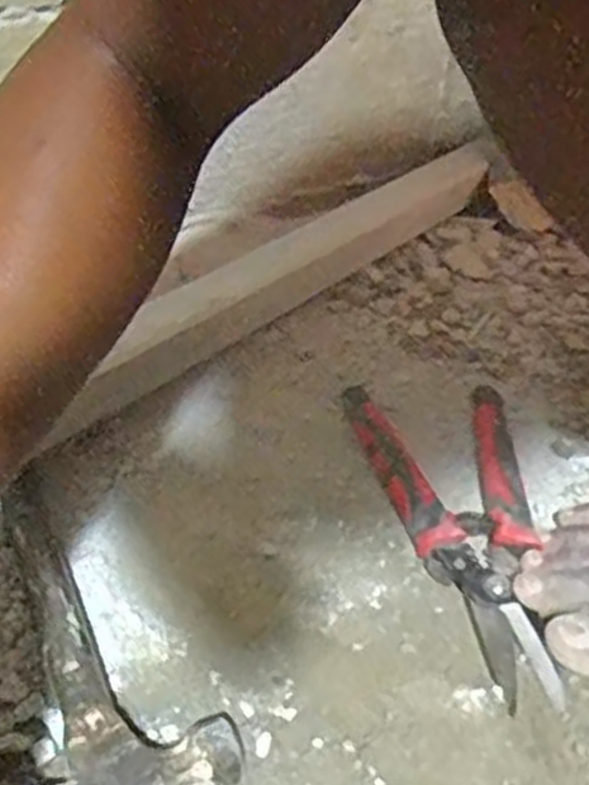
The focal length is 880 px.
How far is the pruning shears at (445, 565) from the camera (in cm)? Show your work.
Opposite edges: (349, 386), (514, 713)
True span parallel to the image plane ≈ 19.3 cm
Apparent span = √((514 − 349)² + (713 − 386)²) = 366 px
Depth = focal length × true span / apparent span = 880 × 19.3 / 366 = 46.4 cm
